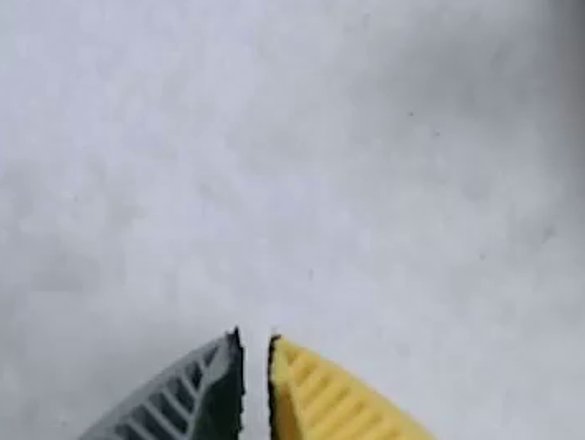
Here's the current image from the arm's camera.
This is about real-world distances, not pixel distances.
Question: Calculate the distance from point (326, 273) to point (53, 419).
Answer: About 75 millimetres

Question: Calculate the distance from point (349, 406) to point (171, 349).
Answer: About 73 millimetres

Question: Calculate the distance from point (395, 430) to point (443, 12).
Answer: About 114 millimetres

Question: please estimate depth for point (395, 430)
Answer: About 107 millimetres

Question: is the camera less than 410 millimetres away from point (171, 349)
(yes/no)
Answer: Yes

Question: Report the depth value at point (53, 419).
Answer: About 179 millimetres

